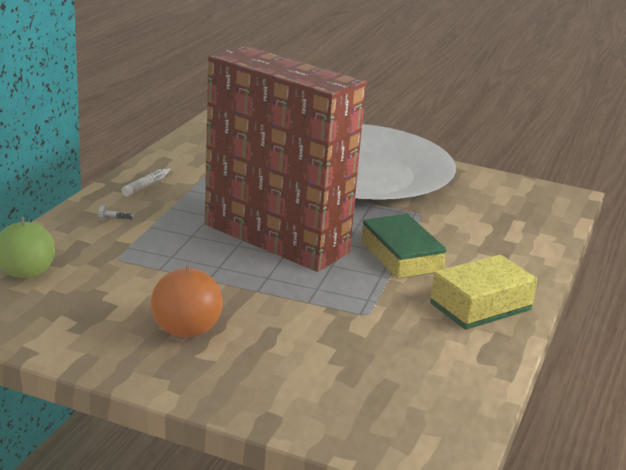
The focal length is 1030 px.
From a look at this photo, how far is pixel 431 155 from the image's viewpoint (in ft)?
4.705

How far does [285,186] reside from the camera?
113.7 centimetres

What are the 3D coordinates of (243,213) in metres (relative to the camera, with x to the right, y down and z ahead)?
(-0.080, -0.025, 1.189)

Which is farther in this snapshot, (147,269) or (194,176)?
(194,176)

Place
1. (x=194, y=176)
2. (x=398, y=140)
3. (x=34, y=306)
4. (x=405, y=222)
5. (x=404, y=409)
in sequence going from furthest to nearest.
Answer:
(x=398, y=140) → (x=194, y=176) → (x=405, y=222) → (x=34, y=306) → (x=404, y=409)

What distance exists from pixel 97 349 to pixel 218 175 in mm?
288

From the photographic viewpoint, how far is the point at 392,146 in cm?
147.0

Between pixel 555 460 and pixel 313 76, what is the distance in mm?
1079

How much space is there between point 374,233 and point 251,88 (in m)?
0.218

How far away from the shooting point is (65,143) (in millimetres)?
1688

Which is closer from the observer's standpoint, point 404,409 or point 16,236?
point 404,409

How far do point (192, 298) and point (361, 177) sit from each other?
0.459 metres

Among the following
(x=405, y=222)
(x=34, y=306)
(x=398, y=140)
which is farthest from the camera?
(x=398, y=140)

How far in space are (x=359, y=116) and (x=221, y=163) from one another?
0.579 feet

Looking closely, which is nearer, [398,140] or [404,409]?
[404,409]

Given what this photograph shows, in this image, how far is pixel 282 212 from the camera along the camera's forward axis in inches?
45.34

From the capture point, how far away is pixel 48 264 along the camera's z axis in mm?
1091

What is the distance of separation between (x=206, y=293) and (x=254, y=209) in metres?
0.207

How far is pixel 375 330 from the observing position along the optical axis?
1.053 metres

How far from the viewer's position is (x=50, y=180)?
1.672 metres

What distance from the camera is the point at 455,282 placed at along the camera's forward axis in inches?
42.25

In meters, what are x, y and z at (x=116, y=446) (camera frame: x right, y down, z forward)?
(-0.351, 0.377, 1.844)

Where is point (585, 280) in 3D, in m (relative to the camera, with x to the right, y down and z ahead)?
(0.664, 0.110, 2.520)
